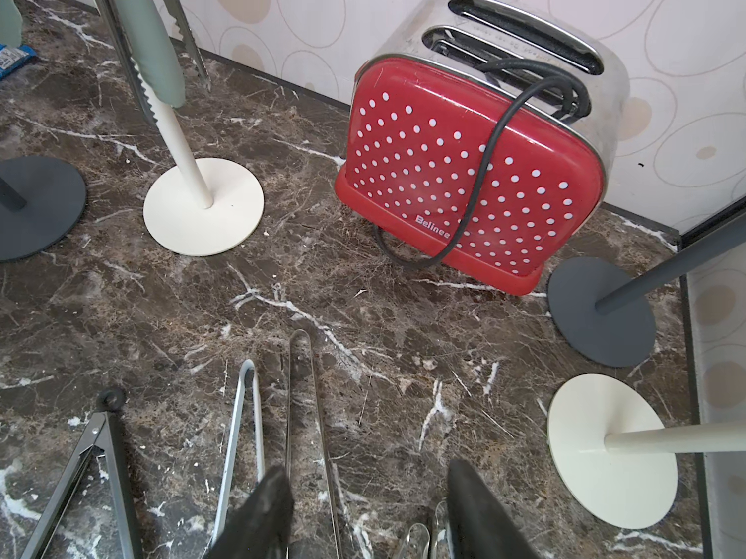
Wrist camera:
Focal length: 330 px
[request] How far left or right should I steer the arm to line up with the toaster seen at (x=491, y=213), in meters? Roughly is fine. Positive means right.
[reply] 0.12
[request] How much more forward travel do the fingers need to be level with the toaster seen at (x=491, y=213), in meters? Roughly is fine.
[reply] 0.26
